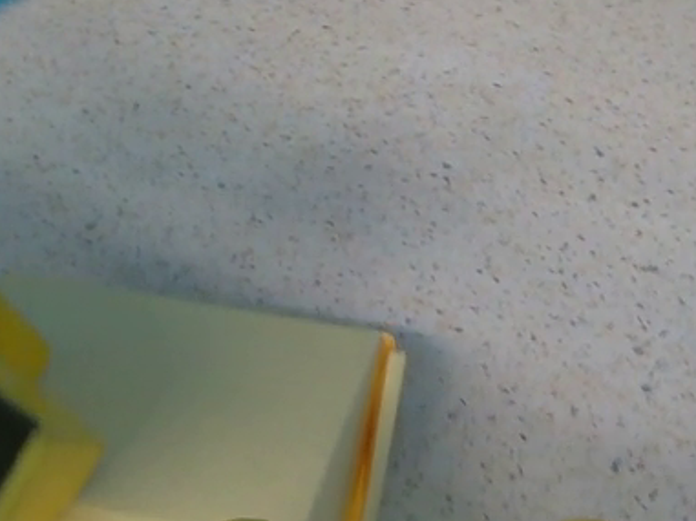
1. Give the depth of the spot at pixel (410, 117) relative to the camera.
About 37.8 cm
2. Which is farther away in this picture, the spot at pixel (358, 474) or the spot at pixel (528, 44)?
The spot at pixel (528, 44)
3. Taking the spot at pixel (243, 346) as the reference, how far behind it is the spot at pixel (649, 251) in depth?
About 8.1 cm
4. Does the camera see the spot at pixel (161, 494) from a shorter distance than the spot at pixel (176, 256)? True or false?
True
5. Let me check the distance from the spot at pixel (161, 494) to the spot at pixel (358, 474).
About 6.2 cm
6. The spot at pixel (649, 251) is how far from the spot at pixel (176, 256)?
About 21.4 cm
